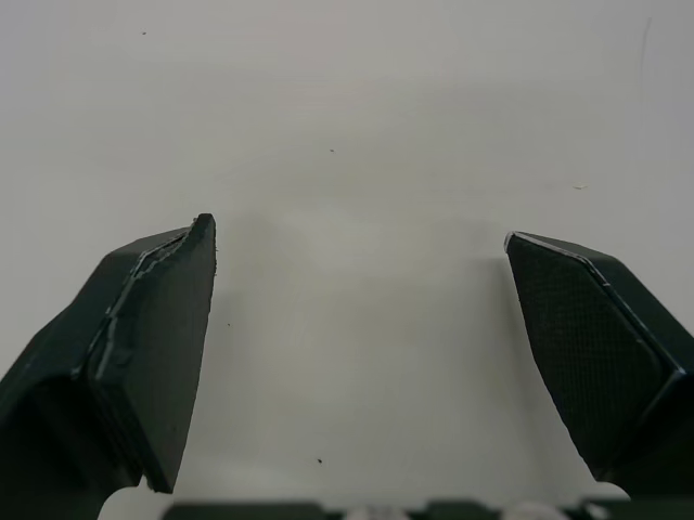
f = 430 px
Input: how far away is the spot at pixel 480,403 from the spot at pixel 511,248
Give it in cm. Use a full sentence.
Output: The Euclidean distance from the spot at pixel 511,248 to the spot at pixel 480,403 measures 3.5 centimeters.
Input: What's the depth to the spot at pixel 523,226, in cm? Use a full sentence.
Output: Looking through the camera, the spot at pixel 523,226 is about 10.8 centimeters away.
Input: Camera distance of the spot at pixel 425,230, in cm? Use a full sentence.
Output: Looking through the camera, the spot at pixel 425,230 is about 11.3 centimeters away.
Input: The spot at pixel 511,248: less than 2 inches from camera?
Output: No
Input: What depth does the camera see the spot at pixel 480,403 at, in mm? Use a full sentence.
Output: The spot at pixel 480,403 appears at a camera distance of 90 millimeters.
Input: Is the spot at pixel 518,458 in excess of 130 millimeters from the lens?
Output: No
